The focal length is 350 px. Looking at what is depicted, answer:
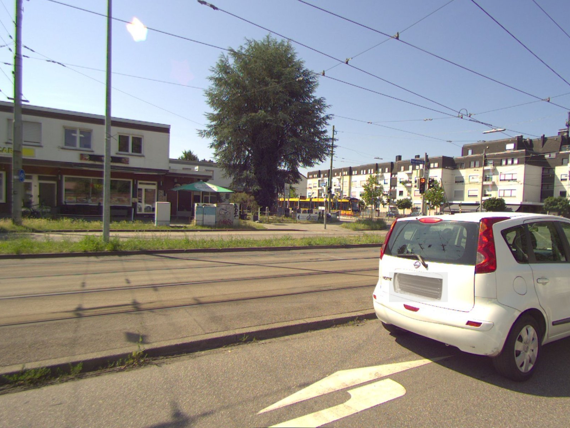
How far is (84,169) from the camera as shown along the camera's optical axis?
26061 mm

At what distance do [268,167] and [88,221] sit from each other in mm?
21711

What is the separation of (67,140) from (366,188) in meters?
60.4

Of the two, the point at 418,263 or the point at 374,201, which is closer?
the point at 418,263

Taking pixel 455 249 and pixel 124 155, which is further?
pixel 124 155

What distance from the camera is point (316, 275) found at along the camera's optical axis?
762 cm

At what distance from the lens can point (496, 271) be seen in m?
3.17

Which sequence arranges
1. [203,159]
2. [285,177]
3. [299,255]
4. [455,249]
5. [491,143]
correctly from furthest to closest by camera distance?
1. [491,143]
2. [203,159]
3. [285,177]
4. [299,255]
5. [455,249]

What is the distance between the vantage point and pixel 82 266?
25.5 ft

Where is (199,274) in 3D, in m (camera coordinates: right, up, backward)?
(-1.77, -1.20, -7.33)

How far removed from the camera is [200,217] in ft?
73.7

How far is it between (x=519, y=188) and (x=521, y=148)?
667cm

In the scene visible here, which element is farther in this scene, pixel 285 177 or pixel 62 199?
pixel 285 177

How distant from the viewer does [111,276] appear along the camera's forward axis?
22.2 ft

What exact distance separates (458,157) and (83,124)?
224ft

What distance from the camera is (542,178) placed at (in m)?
63.3

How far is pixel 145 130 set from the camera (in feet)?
85.7

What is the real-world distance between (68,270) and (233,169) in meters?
31.0

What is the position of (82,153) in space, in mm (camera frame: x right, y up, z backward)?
(-13708, 3939, -24072)

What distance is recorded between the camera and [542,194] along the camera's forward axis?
2499 inches

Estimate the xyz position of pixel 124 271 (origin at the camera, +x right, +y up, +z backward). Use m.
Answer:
(-3.31, -1.15, -7.28)

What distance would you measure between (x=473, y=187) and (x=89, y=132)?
2618 inches

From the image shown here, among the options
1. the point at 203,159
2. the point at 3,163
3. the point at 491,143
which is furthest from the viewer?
the point at 491,143
